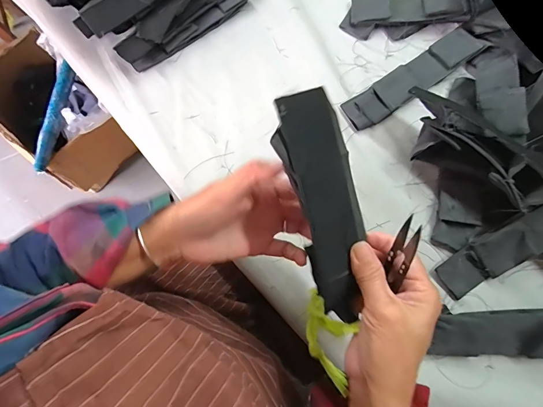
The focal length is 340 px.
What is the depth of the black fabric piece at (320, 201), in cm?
26.1
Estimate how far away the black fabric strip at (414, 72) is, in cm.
45.0
